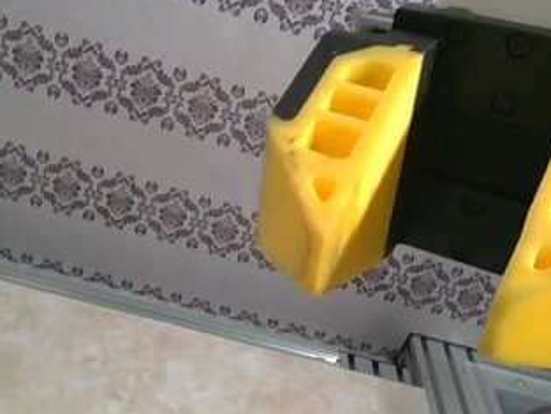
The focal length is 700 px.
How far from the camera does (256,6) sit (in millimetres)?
655

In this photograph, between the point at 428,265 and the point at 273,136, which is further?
the point at 428,265

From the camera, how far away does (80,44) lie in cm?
67.5

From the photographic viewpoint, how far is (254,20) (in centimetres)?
66.1

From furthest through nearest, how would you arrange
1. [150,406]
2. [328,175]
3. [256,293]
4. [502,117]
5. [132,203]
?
[256,293] → [132,203] → [150,406] → [502,117] → [328,175]

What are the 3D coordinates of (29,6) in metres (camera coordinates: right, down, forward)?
(-0.235, -0.191, 0.657)

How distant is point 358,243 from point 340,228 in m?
0.017

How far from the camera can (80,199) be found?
0.759m

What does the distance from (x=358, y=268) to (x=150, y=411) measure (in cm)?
50.1

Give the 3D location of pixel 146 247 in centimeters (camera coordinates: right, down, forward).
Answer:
(-14.7, 4.6, 78.7)

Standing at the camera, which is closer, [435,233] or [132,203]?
[435,233]

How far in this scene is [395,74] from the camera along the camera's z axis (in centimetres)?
16.0

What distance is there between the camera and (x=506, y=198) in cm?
19.1

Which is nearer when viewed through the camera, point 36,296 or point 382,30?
point 382,30

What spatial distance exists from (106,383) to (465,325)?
1.424 feet

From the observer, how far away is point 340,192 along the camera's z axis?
0.137 meters

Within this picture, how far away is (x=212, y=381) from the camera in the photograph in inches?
26.40

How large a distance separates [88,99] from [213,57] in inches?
5.39

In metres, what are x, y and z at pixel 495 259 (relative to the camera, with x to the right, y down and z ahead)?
(0.062, 0.015, 0.197)

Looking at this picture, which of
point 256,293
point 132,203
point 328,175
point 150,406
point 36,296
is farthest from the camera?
point 256,293

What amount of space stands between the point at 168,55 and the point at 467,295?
434 mm

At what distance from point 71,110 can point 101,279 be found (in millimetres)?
210

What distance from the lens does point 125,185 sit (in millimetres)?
749
